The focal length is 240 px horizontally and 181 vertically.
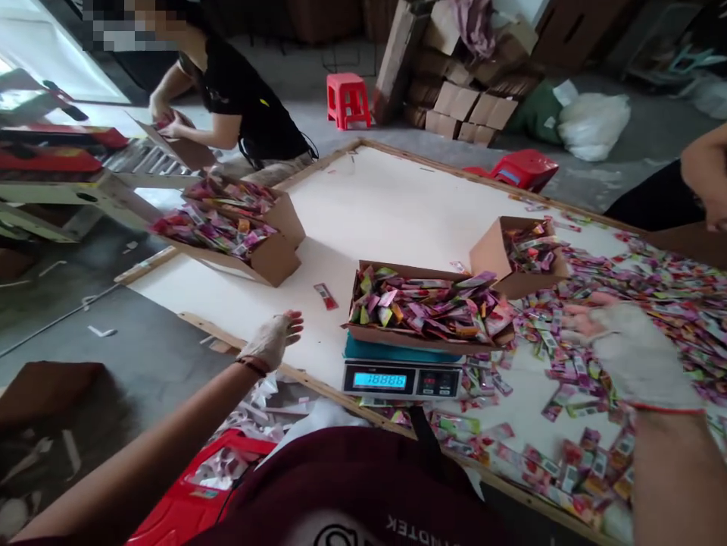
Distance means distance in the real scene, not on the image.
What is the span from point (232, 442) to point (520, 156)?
2.43 metres

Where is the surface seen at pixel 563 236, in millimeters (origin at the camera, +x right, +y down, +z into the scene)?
(797, -190, 869)

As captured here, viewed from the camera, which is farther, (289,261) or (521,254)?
(289,261)

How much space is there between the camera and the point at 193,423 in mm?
286

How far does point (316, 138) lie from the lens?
2.16 meters

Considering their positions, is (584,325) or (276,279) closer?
(584,325)

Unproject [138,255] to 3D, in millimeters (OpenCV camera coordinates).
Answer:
(-1437, -148, 1706)

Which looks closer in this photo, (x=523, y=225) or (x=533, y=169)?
(x=523, y=225)

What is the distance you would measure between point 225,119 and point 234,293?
777 millimetres

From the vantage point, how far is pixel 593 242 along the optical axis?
0.85m

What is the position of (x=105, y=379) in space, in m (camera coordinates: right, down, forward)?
(-1.321, 0.734, 1.372)

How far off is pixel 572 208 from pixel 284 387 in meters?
1.71

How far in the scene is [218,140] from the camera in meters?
0.92

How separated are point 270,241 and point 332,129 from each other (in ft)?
7.96

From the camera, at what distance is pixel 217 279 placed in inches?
29.24

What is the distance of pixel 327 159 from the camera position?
1083 mm

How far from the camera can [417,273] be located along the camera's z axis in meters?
0.39

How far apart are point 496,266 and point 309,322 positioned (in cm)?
53.7

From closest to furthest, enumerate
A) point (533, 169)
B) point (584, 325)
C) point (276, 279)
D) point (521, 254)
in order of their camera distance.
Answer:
point (584, 325), point (521, 254), point (276, 279), point (533, 169)

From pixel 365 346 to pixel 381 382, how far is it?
12.2 centimetres

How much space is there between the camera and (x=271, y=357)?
37.0cm

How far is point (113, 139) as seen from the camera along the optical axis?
1.19 metres

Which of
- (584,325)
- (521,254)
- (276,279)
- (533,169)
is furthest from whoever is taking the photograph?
(533,169)
